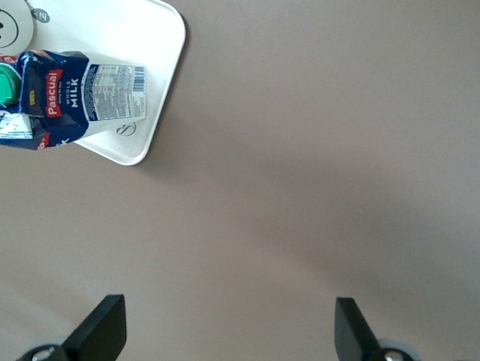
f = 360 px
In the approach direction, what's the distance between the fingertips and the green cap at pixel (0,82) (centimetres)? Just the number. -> 14.0
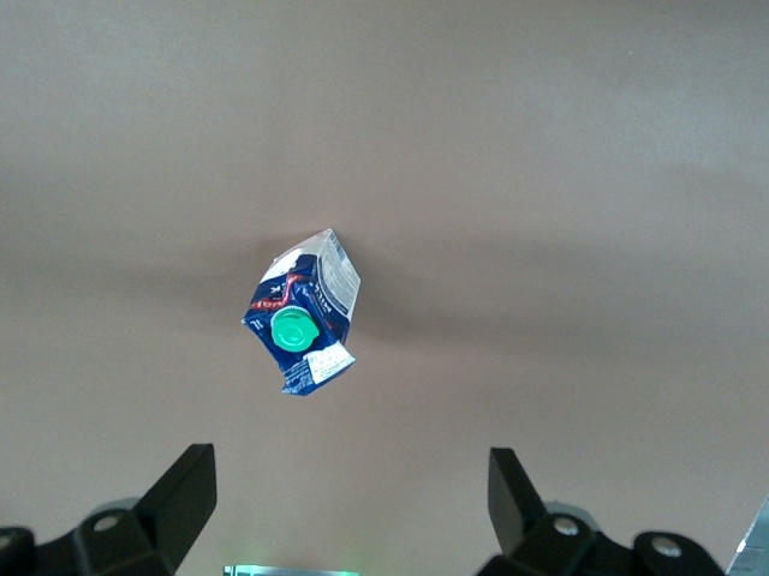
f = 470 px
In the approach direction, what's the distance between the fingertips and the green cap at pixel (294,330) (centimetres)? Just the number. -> 18.9
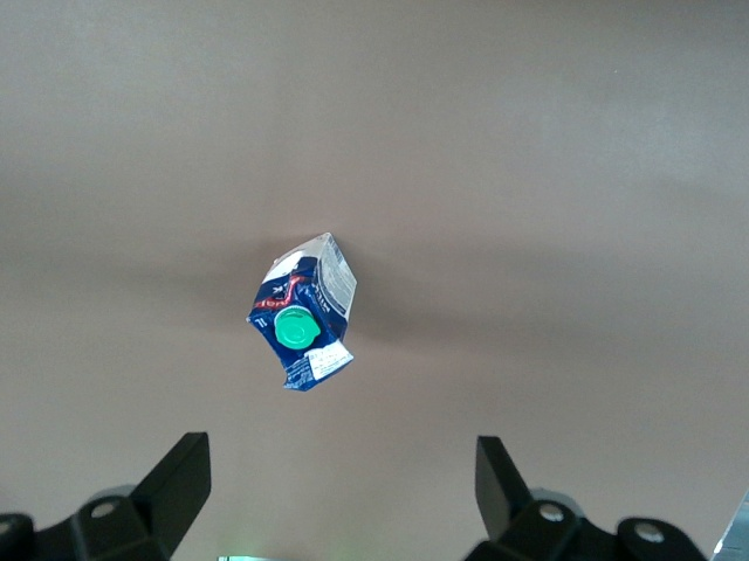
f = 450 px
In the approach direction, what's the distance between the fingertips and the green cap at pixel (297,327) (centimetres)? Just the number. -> 19.7
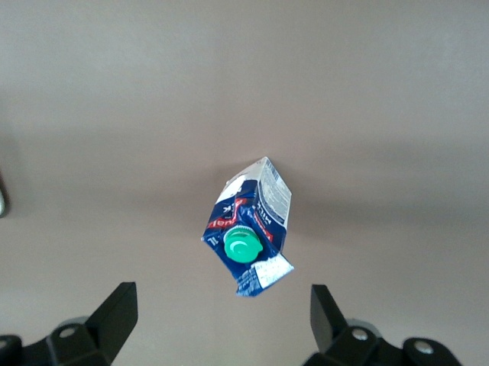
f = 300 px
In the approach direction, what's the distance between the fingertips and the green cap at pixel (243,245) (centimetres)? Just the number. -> 10.6
